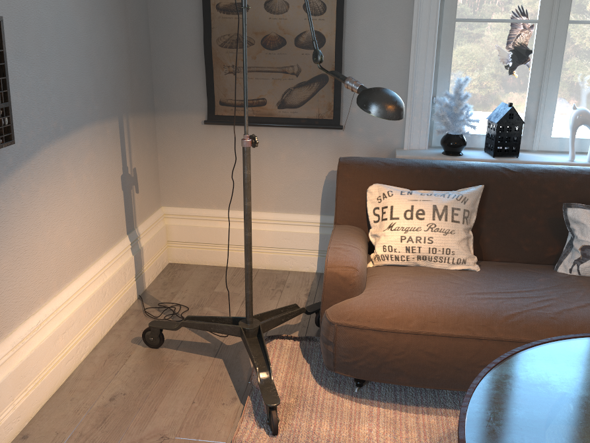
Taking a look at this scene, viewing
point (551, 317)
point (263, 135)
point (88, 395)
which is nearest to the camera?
point (551, 317)

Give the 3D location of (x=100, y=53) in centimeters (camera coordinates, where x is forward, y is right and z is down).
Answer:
(271, -90, -77)

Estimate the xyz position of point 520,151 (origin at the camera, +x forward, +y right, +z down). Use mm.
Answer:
(3231, 1255, -391)

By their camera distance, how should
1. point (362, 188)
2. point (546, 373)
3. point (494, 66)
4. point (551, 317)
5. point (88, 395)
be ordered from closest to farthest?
point (546, 373) < point (551, 317) < point (88, 395) < point (362, 188) < point (494, 66)

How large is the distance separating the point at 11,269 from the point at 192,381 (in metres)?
0.85

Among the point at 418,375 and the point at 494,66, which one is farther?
the point at 494,66

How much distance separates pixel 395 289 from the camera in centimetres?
233

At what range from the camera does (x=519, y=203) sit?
2.64m

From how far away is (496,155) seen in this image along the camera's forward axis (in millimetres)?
3058

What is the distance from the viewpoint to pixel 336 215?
9.18 ft

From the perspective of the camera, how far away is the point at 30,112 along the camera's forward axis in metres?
2.20

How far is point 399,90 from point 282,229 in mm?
1050

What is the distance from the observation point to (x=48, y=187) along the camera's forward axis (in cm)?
235

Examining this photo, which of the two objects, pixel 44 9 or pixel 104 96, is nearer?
pixel 44 9

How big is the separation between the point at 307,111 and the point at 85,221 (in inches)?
51.9

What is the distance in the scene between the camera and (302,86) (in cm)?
320

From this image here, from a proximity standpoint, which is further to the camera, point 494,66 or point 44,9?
point 494,66

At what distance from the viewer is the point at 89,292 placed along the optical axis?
268 cm

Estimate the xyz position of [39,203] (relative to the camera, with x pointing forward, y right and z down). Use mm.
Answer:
(2288, -990, -68)

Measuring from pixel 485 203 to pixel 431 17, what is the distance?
1.05 metres

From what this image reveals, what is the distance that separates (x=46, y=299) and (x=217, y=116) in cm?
143

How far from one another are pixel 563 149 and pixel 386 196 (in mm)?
1236

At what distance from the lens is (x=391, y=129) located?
3242 mm
